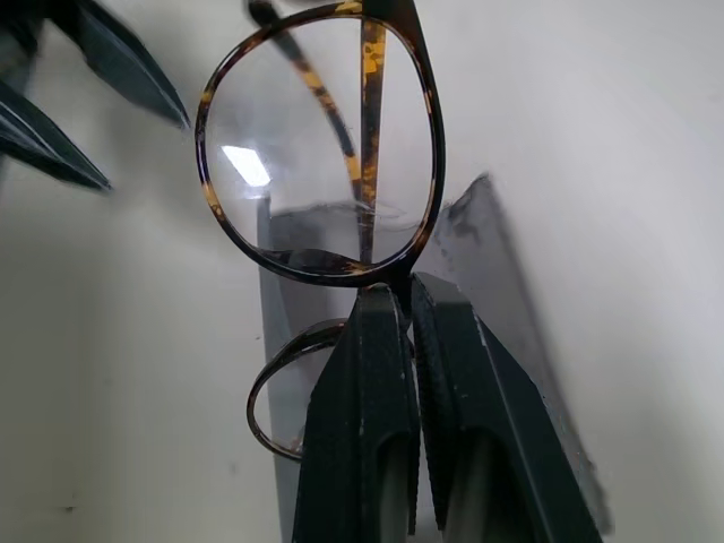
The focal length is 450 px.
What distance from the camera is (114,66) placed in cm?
17.1

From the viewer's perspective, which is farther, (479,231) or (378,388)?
(479,231)

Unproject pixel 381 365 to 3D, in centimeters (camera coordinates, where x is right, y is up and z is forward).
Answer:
(0.4, -1.4, 6.7)

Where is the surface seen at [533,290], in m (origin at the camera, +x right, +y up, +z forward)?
(0.088, -0.009, 0.223)

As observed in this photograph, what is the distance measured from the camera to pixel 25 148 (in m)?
0.145

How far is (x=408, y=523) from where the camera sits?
6.3cm

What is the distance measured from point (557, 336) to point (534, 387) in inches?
6.28

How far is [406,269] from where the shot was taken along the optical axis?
0.104 meters

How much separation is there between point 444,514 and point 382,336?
0.096 ft

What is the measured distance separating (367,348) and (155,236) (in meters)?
0.180

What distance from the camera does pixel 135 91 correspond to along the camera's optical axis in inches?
6.78

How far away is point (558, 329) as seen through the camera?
21.3cm

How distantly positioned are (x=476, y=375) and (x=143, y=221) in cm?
20.1

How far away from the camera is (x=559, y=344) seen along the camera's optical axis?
0.208 meters

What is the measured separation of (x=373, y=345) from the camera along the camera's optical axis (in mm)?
71

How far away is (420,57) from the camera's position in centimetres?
9.9

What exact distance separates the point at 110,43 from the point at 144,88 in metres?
0.021

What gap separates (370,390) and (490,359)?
0.019 m

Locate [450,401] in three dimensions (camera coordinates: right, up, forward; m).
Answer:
(0.013, -0.018, 0.063)
